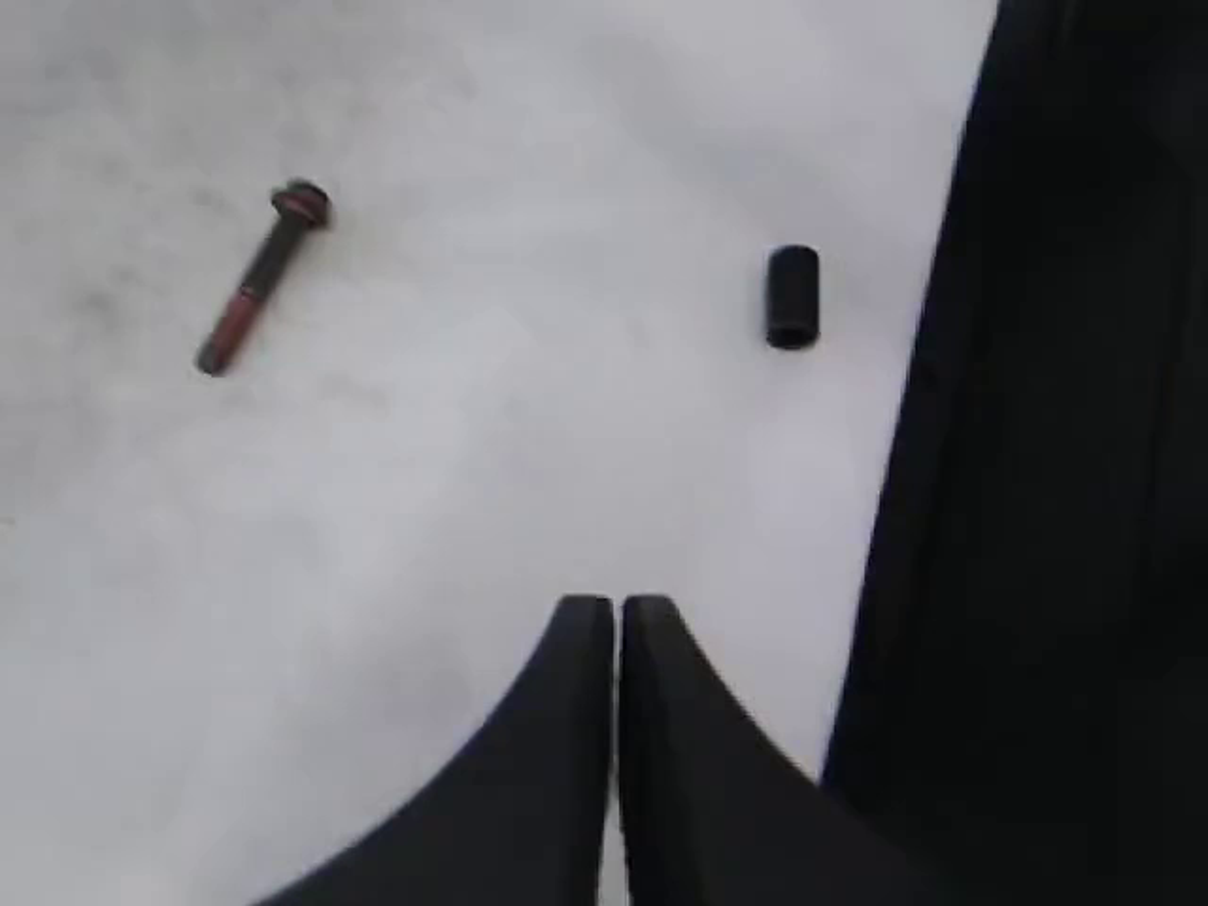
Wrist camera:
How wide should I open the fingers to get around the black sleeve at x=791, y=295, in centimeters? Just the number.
1.8

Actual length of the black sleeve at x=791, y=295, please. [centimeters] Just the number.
3.6

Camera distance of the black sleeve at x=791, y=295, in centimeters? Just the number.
31.2

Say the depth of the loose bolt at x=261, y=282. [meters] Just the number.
0.305

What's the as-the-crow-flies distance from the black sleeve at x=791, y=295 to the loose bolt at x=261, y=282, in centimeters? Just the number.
17.5

